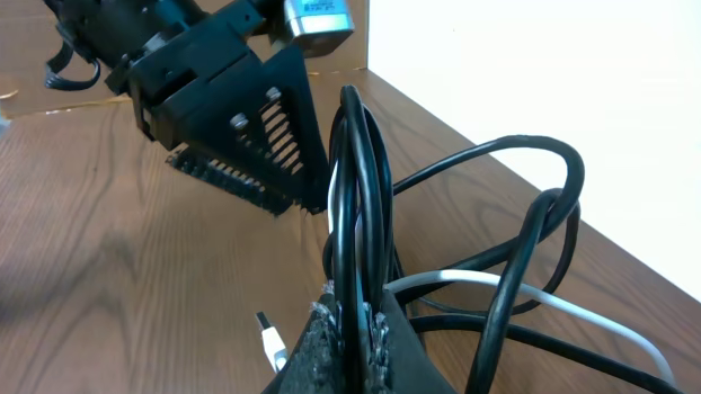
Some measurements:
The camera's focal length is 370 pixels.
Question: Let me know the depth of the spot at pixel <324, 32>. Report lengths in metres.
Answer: ~0.201 metres.

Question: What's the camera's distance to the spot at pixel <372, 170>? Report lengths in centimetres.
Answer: ~9.2 centimetres.

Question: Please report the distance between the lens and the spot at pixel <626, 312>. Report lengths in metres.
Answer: ~0.361 metres.

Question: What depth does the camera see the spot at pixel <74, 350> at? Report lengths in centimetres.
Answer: ~33.2 centimetres.

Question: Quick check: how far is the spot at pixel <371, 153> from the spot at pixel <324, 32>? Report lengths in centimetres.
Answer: ~13.5 centimetres.

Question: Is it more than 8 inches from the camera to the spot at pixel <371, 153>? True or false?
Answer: False.

